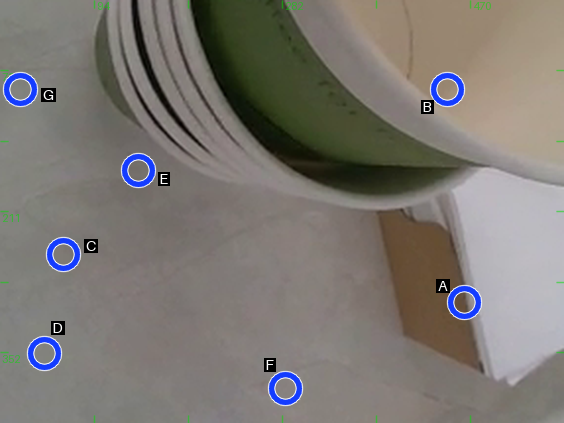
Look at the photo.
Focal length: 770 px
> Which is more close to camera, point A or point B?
point B
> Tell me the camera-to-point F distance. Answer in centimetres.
about 34.4cm
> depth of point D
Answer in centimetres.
about 30.4cm
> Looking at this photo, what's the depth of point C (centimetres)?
about 30.2cm
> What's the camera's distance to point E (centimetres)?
about 30.9cm
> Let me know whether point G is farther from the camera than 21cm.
yes
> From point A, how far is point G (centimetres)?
about 18.8cm
